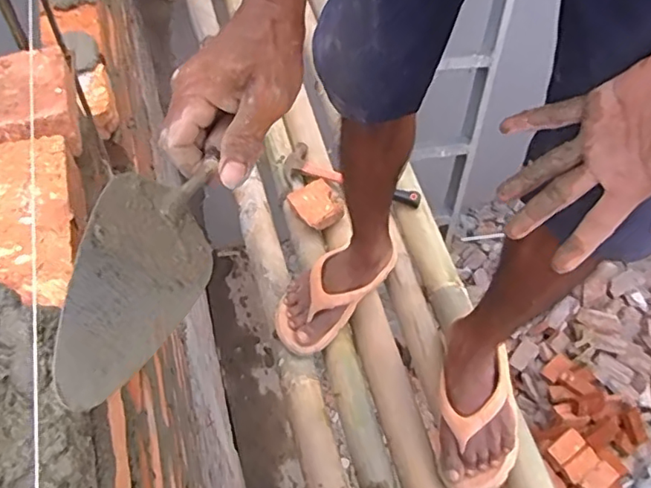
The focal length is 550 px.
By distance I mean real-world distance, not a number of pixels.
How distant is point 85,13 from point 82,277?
0.618 metres

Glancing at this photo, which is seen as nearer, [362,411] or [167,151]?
[167,151]

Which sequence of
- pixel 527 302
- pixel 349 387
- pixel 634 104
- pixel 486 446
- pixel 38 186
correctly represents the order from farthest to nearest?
pixel 349 387, pixel 486 446, pixel 527 302, pixel 634 104, pixel 38 186

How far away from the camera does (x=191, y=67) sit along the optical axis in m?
0.353

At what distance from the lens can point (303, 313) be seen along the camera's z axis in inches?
35.41

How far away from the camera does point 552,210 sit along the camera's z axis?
0.453 m

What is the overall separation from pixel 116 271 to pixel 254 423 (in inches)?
100.97

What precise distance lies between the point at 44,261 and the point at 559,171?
384 mm

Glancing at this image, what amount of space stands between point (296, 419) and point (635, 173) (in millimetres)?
595

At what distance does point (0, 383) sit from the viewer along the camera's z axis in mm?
272

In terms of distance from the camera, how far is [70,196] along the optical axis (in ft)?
1.163

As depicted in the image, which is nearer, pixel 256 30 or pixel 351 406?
pixel 256 30

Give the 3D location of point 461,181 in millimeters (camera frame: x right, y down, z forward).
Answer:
(544, -249, 2305)

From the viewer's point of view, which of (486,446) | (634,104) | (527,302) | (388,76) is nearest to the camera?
(634,104)

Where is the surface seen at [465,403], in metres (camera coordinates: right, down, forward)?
(0.195, 0.225, 0.792)

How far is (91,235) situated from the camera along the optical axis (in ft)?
0.960

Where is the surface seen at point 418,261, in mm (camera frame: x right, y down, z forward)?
(159, 31, 987)

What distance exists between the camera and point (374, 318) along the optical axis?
3.133 ft

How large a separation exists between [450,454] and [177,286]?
607mm

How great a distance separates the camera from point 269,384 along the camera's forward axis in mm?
2809

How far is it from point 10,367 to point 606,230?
1.366 ft

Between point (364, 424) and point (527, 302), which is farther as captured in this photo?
point (364, 424)

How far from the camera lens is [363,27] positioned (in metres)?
0.539
